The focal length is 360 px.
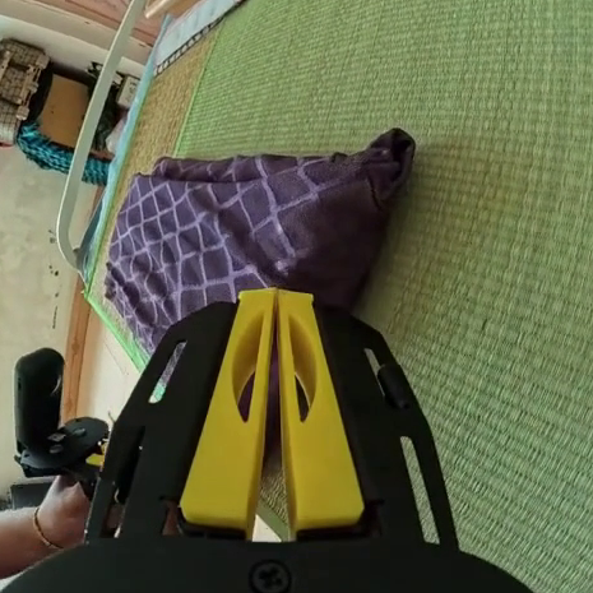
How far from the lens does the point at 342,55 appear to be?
352mm

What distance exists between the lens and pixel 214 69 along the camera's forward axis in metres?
0.56

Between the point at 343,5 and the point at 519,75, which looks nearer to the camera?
the point at 519,75

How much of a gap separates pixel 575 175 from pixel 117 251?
23.63 inches

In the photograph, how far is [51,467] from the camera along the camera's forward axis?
12.30 inches

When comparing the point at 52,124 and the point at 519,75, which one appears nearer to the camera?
the point at 519,75

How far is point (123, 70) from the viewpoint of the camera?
6.498 ft

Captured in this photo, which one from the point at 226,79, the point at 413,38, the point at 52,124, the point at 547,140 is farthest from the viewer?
the point at 52,124

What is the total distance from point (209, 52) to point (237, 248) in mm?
519

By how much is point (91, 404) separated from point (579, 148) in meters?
3.92

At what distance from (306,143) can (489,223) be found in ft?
0.73

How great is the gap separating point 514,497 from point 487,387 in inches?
3.03

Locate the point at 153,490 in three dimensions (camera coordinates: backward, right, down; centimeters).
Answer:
(-6.0, -2.7, 3.7)

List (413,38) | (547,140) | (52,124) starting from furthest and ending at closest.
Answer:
(52,124)
(413,38)
(547,140)

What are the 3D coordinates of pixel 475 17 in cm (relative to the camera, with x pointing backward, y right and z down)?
(-24.2, 16.2, -24.7)

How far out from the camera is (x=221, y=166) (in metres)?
0.41

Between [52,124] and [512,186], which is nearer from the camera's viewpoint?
[512,186]

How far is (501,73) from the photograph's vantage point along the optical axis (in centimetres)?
22.8

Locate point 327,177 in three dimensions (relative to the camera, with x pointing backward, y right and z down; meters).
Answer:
(-0.270, 0.024, -0.091)

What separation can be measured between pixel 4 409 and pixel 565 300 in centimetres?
446.3

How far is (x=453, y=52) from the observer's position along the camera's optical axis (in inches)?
10.19

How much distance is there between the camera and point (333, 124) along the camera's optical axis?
35.1cm

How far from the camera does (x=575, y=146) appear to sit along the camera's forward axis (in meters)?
0.19
